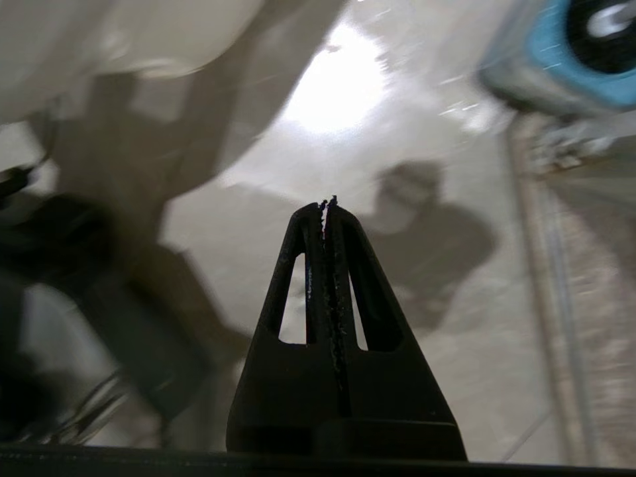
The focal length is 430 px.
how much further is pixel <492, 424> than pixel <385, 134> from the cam Approximately 9.3 centimetres.
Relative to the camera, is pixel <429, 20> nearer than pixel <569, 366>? Yep
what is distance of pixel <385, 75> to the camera Roughly 50.2 centimetres from the viewpoint.
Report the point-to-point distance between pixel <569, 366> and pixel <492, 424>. approx 13.3 centimetres
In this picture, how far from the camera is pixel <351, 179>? The camera is 54.3 centimetres from pixel <351, 179>.
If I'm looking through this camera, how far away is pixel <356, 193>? Its depth is about 54.8 centimetres.
